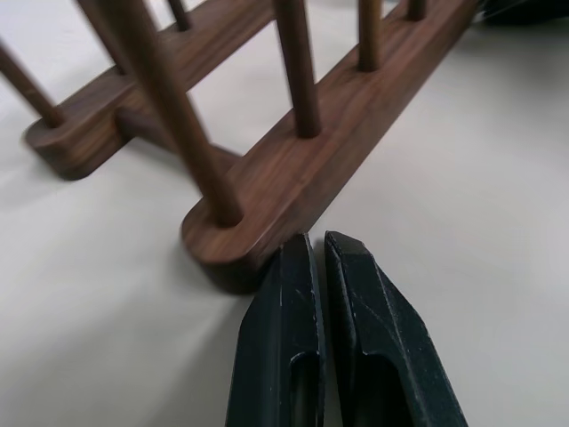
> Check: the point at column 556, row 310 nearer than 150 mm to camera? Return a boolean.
true
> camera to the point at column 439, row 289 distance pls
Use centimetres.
9.1
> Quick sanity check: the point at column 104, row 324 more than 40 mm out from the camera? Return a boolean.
true
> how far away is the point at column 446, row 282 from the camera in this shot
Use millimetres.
92
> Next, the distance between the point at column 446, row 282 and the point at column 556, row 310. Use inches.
1.0
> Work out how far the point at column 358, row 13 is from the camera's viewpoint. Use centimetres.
10.9
